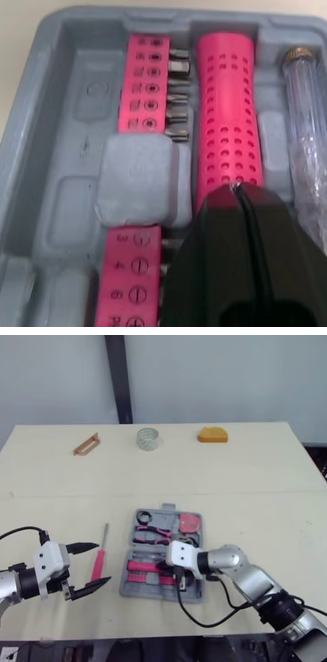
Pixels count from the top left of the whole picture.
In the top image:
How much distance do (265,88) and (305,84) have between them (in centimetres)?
1.6

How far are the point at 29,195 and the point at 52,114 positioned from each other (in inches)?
1.28

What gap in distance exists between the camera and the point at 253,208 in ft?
0.255

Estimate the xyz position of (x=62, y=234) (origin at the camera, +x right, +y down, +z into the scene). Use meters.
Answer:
(-0.033, 0.023, 0.116)

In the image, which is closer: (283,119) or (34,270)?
(34,270)

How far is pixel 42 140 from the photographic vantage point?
0.404ft

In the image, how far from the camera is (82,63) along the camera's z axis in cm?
14.9

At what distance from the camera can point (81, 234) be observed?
0.116 meters

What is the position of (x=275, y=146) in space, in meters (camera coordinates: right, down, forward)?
(0.039, -0.006, 0.119)

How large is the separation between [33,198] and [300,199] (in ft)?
0.284

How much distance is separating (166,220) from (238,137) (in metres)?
0.036

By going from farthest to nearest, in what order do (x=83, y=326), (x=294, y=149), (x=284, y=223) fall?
1. (x=294, y=149)
2. (x=83, y=326)
3. (x=284, y=223)

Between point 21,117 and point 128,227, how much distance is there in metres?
0.051

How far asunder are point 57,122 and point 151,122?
0.039 metres

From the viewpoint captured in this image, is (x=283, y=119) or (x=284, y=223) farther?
(x=283, y=119)

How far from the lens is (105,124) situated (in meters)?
0.137

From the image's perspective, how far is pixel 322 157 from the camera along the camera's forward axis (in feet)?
0.360

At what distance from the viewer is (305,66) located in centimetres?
12.9

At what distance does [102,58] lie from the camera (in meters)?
0.150

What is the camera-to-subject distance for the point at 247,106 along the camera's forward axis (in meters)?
0.120

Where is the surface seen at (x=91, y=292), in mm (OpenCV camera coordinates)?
(-20, 36, 98)

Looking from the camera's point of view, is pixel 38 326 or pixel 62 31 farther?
pixel 62 31

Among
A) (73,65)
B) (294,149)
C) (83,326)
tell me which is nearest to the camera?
(83,326)
